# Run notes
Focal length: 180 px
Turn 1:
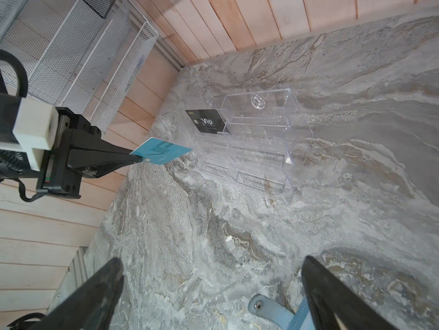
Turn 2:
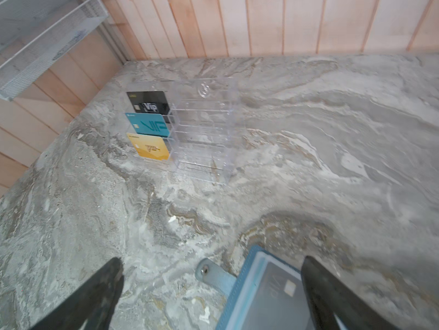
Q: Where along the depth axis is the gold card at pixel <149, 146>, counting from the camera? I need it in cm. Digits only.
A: 32.1
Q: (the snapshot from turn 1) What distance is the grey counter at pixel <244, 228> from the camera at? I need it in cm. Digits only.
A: 28.6
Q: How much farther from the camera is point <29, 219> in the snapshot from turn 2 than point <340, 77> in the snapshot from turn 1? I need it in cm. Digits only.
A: 7.9
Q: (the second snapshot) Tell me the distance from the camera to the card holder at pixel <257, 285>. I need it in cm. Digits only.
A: 19.1
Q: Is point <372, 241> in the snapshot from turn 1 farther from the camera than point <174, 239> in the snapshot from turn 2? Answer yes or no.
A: no
